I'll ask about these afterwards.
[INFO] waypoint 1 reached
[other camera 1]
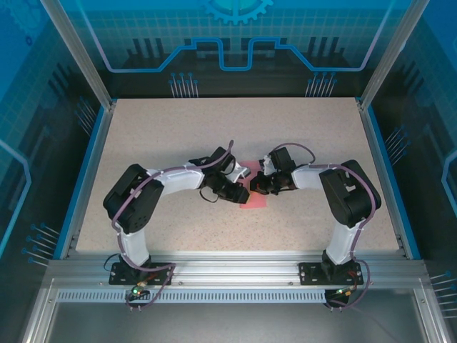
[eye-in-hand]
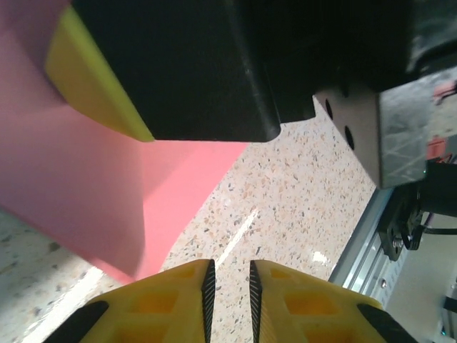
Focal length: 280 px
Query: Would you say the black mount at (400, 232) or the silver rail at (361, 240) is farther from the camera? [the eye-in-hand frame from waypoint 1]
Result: The black mount.
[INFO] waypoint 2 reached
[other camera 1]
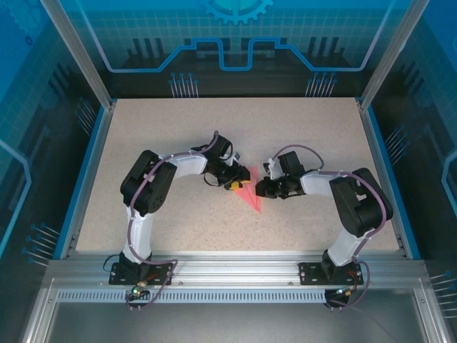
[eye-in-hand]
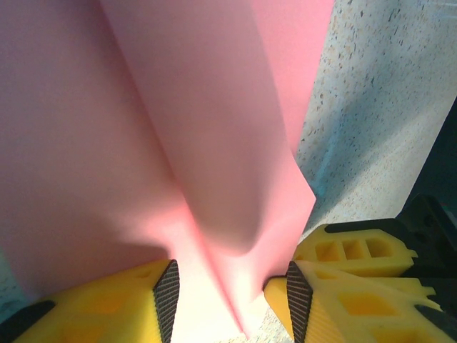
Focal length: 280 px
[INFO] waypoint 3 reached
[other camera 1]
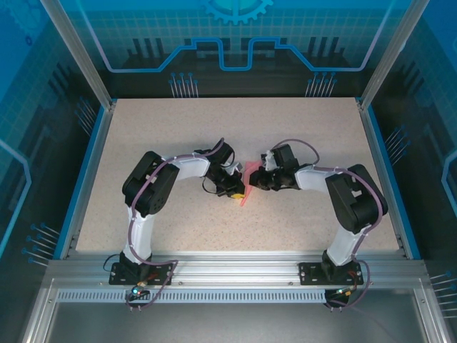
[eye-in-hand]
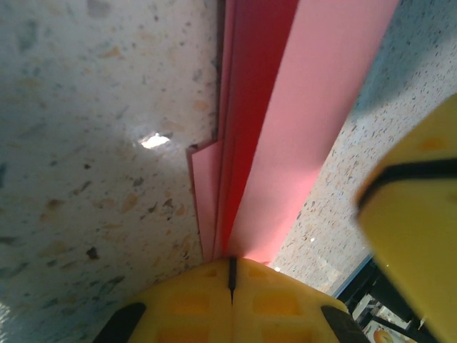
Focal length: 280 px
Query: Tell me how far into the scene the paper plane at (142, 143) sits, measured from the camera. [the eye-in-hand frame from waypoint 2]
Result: 6.8 centimetres.
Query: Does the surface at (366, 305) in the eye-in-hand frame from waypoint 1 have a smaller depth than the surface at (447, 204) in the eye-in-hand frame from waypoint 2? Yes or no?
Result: Yes.
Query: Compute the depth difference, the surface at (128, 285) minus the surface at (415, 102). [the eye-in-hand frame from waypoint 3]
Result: -9.0 centimetres.
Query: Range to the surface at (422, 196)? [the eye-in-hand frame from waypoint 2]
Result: 14.8 centimetres.
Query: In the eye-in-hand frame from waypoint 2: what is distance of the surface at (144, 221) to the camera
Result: 7.8 centimetres.
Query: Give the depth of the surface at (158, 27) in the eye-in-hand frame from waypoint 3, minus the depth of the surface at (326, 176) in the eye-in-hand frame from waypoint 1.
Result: -17.4 centimetres.
